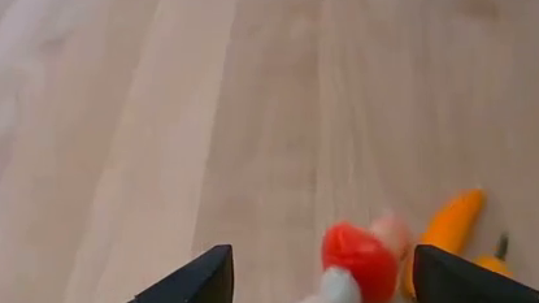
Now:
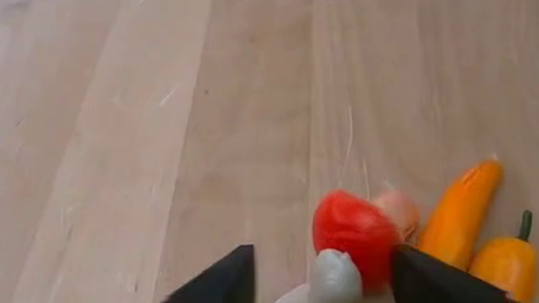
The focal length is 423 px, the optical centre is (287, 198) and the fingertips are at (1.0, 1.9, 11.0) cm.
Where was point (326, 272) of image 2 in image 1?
[331, 287]
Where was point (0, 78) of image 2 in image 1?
[40, 109]
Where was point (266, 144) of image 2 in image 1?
[279, 172]
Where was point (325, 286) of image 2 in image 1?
[330, 299]
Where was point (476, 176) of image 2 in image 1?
[461, 203]
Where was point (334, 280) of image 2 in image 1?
[337, 294]
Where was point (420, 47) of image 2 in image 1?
[414, 85]
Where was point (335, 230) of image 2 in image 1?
[340, 254]
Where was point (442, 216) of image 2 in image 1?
[430, 239]
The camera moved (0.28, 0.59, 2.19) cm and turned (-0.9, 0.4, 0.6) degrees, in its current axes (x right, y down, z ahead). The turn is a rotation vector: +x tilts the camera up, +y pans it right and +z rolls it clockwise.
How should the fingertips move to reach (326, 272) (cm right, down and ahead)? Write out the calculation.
In image 1: (331, 287)
Lens distortion: small
With the camera's turn undone = (331, 287) rotated by (0.9, -0.4, -0.6) degrees = (329, 280)
Shift in y = 280 - 272 = 8 px, too small to triangulate
Depth by eye ≈ 9.9 cm
Right of the camera = (x - centre x) · depth / focal length = (326 - 287) · 9.9 / 423 = 0.9 cm
Down from the camera = (y - centre y) · depth / focal length = (272 - 198) · 9.9 / 423 = 1.7 cm
Offset = (right, down, depth) - fingertips = (0.9, 1.7, 9.9) - (1.0, 1.9, 11.0) = (-0.1, -0.2, -1.1) cm
Between the fingers? yes
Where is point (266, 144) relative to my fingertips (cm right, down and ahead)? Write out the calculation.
In image 1: (279, 172)
Lens distortion: small
With the camera's turn undone = (279, 172) rotated by (0.9, -0.4, -0.6) degrees = (276, 165)
Shift in y = 165 - 144 = 21 px
Pixels from centre = 165 - 198 = -33 px
Depth = (focal length · move down - pixels from centre · move ahead) / shift = (423 · 0.59 - (-33) · 2.19) / 21 = (249.57 - (-72.27)) / 21 = 321.84 / 21 = 15.3 cm
Right of the camera = (x - centre x) · depth / focal length = (266 - 287) · 15.3 / 423 = -0.8 cm
Down from the camera = (y - centre y) · depth / focal length = (144 - 198) · 15.3 / 423 = -2.0 cm
Offset = (right, down, depth) - fingertips = (-0.8, -2.0, 15.3) - (1.0, 1.9, 11.0) = (-1.8, -3.9, 4.3) cm
Between the fingers? no
